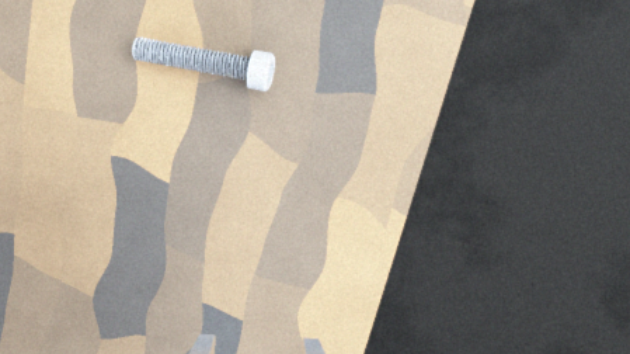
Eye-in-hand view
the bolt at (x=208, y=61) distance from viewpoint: 21 cm
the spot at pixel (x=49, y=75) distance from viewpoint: 22 cm
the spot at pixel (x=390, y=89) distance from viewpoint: 21 cm
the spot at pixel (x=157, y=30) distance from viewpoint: 21 cm
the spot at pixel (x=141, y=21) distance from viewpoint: 21 cm
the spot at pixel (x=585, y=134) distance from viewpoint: 21 cm
